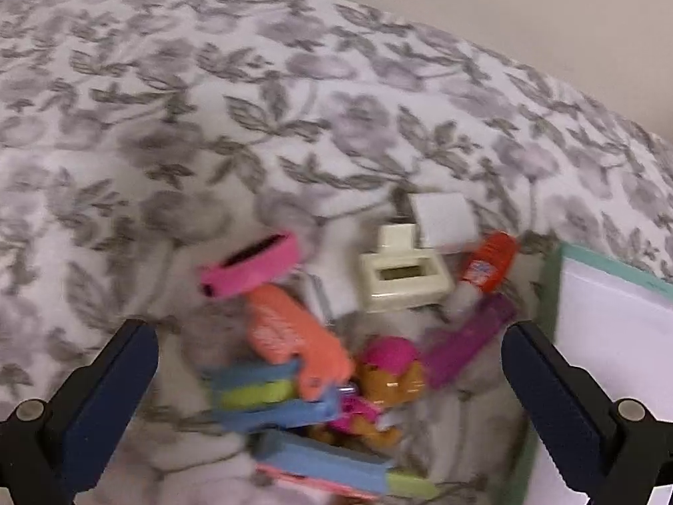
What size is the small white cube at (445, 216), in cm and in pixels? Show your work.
True size ~ 4.3 cm
Edges: (438, 193), (456, 253)
Size in the image = sqrt((456 - 438)**2 + (253 - 193)**2) = 63 px
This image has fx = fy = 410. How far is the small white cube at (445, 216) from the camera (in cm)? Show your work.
Distance from the camera = focal length * true size / size in the image = 410 * 4.3 / 63 = 28.0 cm
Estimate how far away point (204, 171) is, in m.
0.301
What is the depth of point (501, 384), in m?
0.232
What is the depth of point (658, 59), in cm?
35.4
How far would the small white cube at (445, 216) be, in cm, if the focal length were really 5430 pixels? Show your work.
Distance from the camera = focal length * true size / size in the image = 5430 * 4.3 / 63 = 370.6 cm
